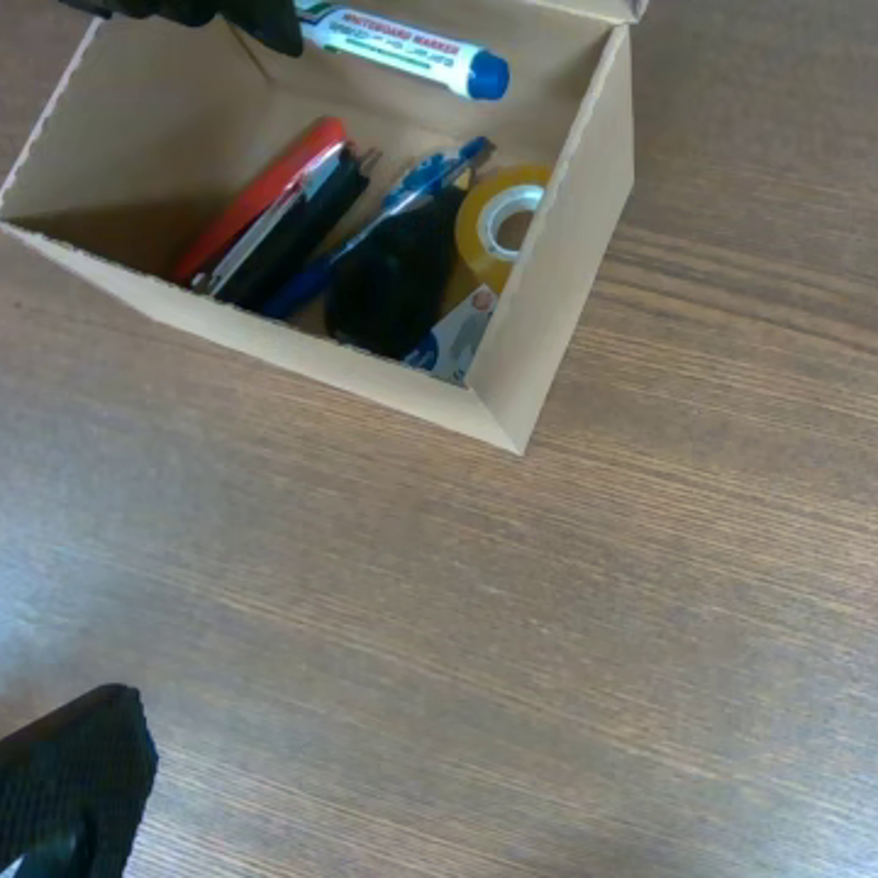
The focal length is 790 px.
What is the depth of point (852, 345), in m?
0.325
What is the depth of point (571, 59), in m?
0.284
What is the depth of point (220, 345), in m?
0.367
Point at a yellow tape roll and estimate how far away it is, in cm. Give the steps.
Pixel: (506, 196)
Edge pixels: (473, 270), (516, 166)
Apparent size = sqrt((516 - 473)**2 + (270 - 166)**2) = 113 px
Physical size ~ 5.0 cm
Distance = focal length * physical size / apparent size = 790 * 5.0 / 113 = 35.0 cm
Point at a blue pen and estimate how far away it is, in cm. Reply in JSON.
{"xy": [442, 169], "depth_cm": 35.7}
